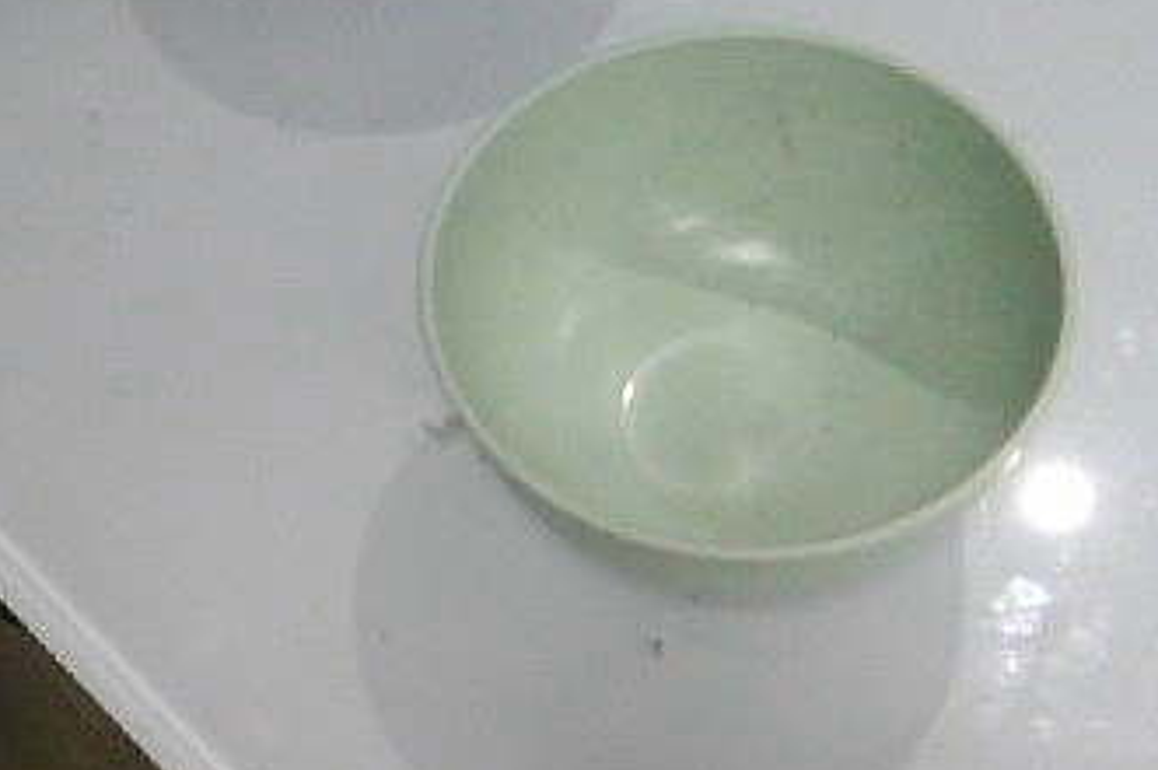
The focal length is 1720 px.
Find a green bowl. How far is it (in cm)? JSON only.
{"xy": [746, 274], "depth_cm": 42.2}
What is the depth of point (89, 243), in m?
0.430
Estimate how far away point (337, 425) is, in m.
0.409
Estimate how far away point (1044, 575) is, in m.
0.394
